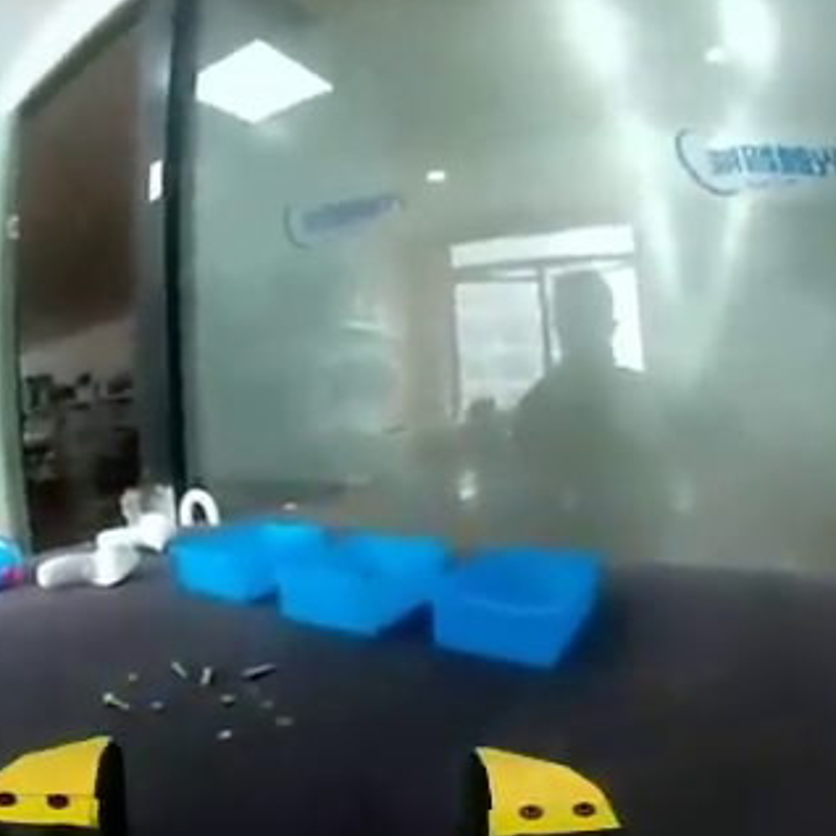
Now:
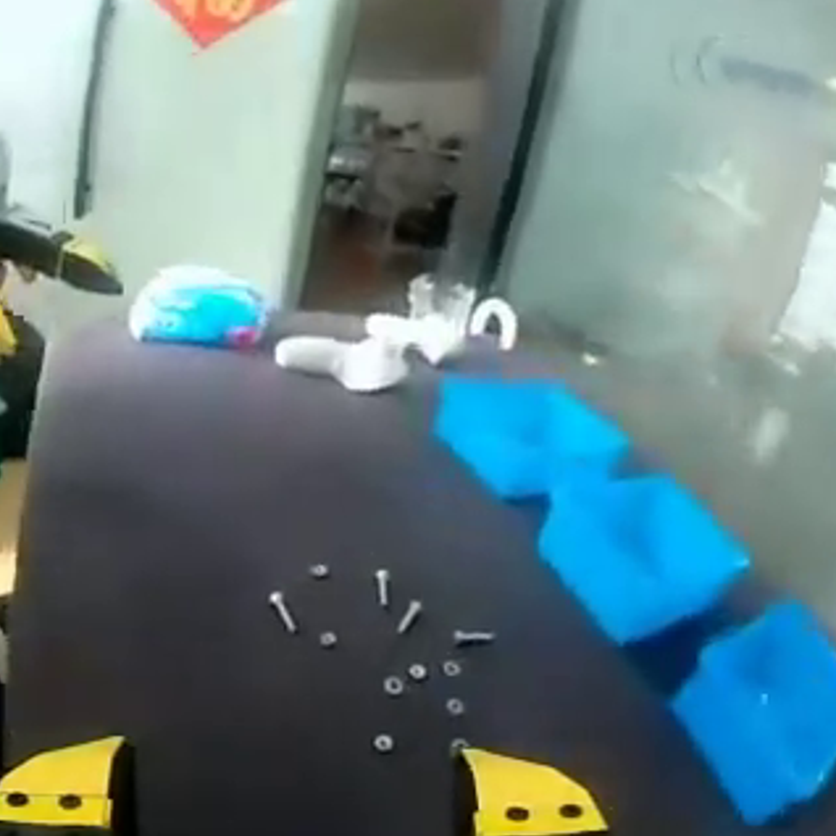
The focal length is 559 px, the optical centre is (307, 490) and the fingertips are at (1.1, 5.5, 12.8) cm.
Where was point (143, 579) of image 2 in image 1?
[12, 717]
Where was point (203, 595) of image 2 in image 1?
[55, 718]
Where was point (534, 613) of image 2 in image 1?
[301, 649]
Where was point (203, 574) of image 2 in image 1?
[52, 703]
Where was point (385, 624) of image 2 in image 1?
[192, 685]
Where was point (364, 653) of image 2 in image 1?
[185, 703]
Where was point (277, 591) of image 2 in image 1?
[108, 693]
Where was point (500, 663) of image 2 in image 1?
[289, 679]
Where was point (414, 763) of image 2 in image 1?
[263, 746]
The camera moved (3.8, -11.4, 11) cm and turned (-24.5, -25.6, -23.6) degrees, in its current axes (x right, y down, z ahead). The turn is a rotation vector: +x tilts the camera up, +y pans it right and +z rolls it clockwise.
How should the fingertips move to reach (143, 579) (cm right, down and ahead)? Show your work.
In image 1: (12, 717)
Lens distortion: too large to triangulate
Depth by eye ~ 31.1 cm
Right of the camera ~ -9.5 cm
Down from the camera ~ 5.2 cm
Offset = (right, down, depth) - fingertips = (-9.5, 5.2, 31.1) - (1.1, 5.5, 12.8) = (-10.6, -0.3, 18.3) cm
Is that point where the fingertips would close? no
